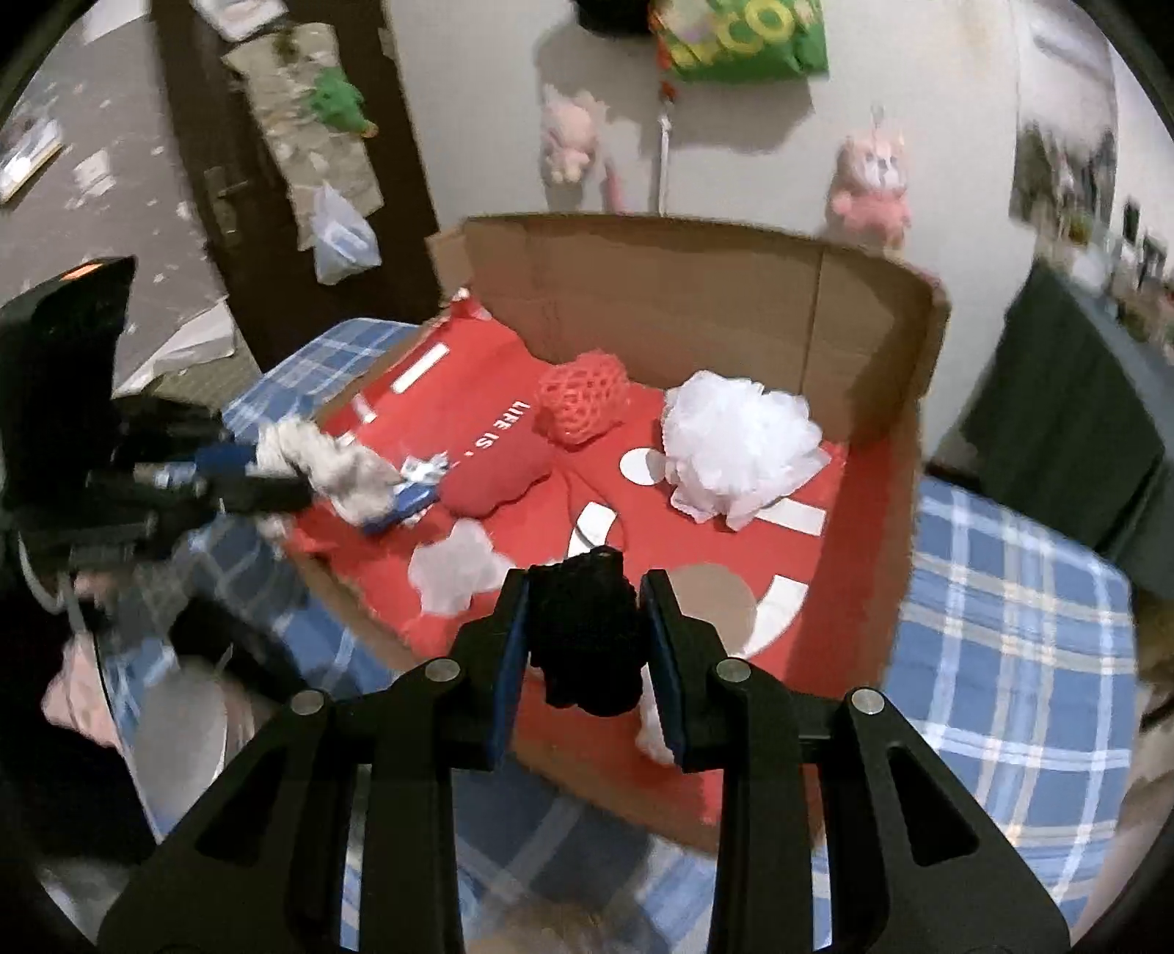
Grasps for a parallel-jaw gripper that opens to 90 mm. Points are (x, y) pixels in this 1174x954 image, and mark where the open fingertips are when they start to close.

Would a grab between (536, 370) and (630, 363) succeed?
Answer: No

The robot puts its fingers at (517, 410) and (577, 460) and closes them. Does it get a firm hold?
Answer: No

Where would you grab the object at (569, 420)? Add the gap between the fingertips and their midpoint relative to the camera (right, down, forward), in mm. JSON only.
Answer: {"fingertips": [[523, 417], [632, 410]], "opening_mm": 73, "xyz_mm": [-4, -36, 298]}

